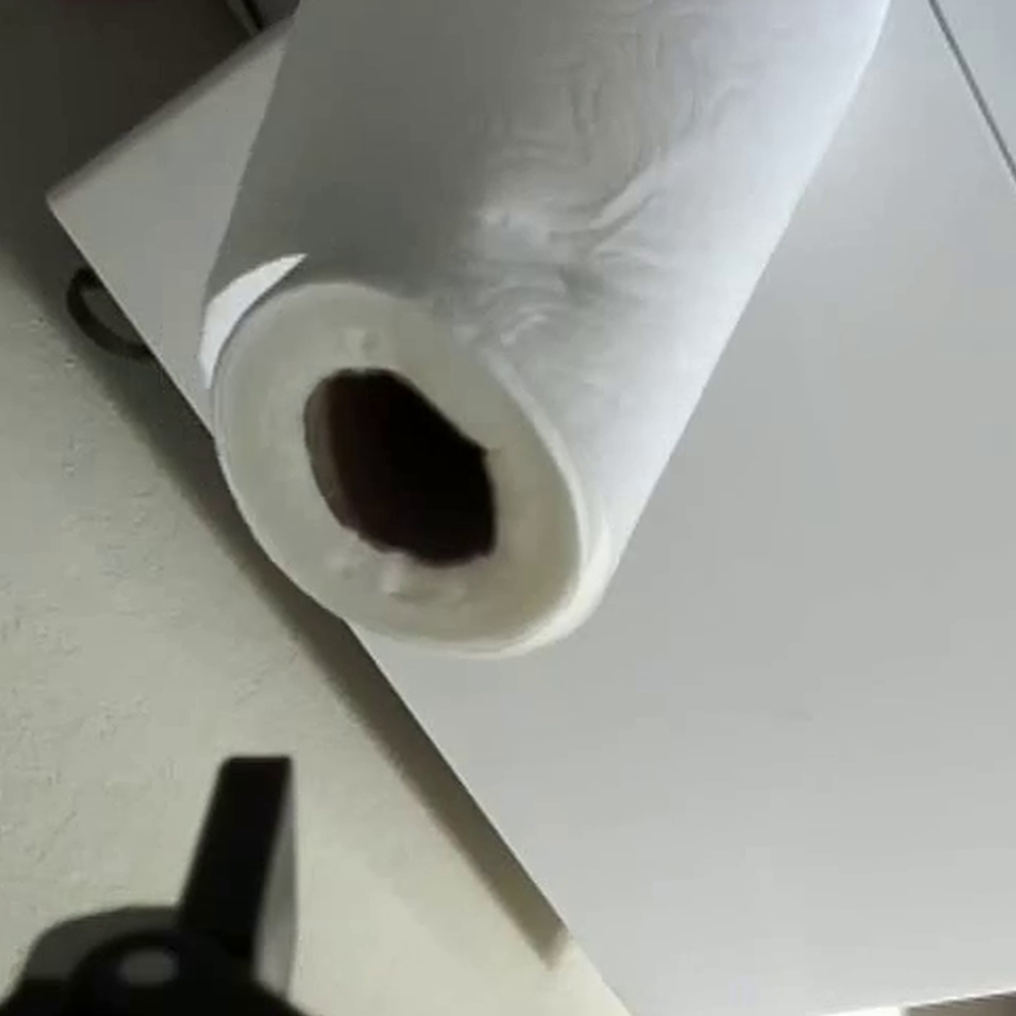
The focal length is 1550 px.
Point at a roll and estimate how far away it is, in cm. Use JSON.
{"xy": [588, 155], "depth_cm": 31.2}
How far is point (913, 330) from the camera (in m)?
0.551
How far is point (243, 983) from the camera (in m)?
0.114
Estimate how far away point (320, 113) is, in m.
0.329
